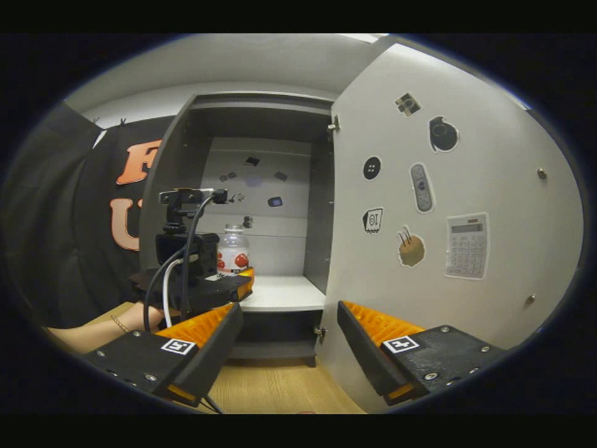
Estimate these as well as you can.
Operator: How far is the shelf near (286, 297) away from point (305, 268)? I need it in cm. Return JSON.
Robot: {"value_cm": 21}
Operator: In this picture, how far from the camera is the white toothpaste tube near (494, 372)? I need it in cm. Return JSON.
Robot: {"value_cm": null}
Operator: Estimate how far from the lens point (249, 216) is. I need it in cm. Return JSON.
Robot: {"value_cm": 62}
